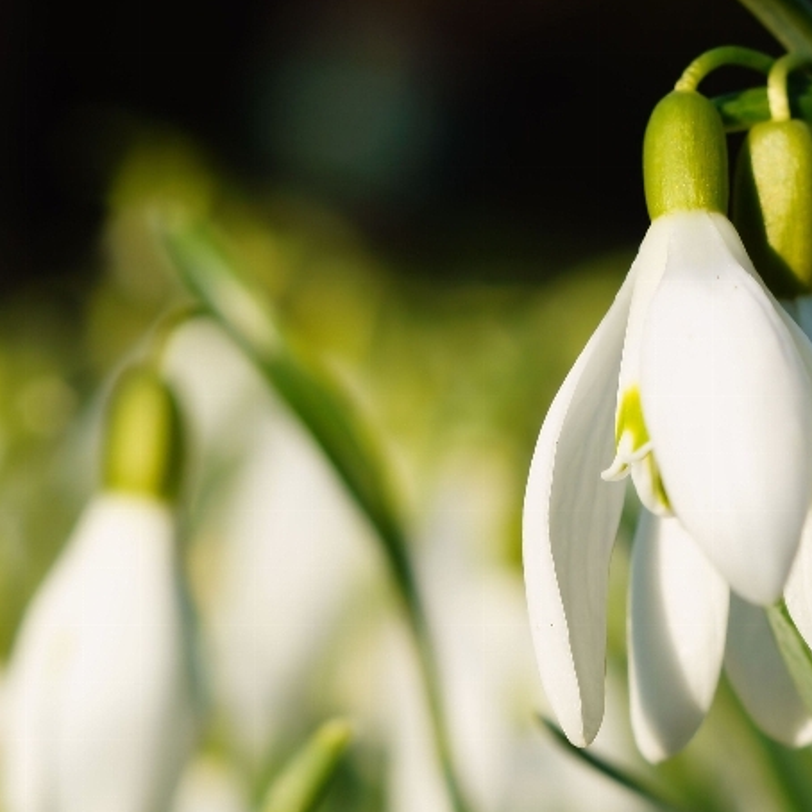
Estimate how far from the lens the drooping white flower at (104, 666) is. 15.8 centimeters
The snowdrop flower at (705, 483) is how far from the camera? 11.2 centimeters
